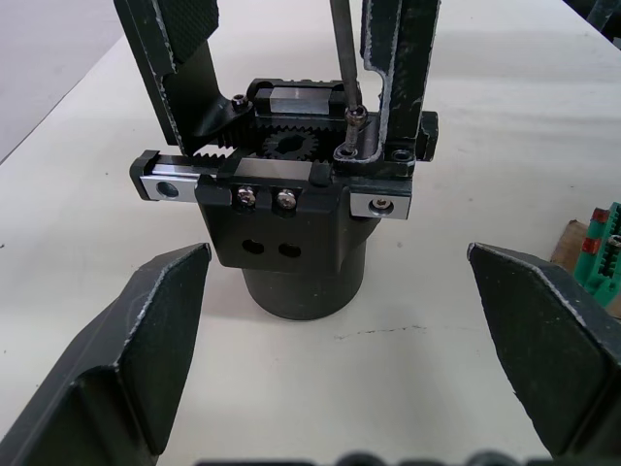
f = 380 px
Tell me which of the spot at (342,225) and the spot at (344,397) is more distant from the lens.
That's the spot at (344,397).
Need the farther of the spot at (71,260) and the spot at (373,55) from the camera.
The spot at (71,260) is farther.
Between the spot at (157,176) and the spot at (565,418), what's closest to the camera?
Pretty sure it's the spot at (565,418).
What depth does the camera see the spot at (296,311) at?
Roughly 13.0 cm.
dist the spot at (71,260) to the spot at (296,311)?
I get 9.8 cm.
